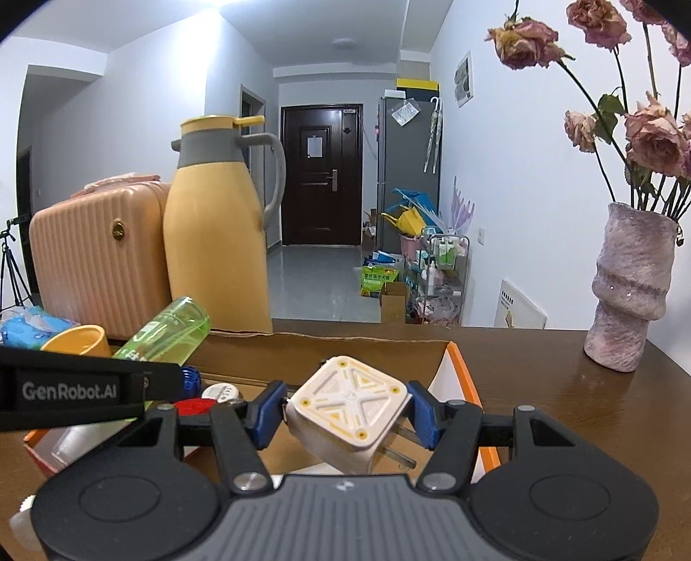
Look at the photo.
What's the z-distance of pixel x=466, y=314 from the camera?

190.9cm

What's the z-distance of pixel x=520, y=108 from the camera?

100.1cm

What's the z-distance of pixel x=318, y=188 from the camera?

429.8cm

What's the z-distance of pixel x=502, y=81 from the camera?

111.1cm

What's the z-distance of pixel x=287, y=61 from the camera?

326.8cm

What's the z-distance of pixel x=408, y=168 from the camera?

262.5cm

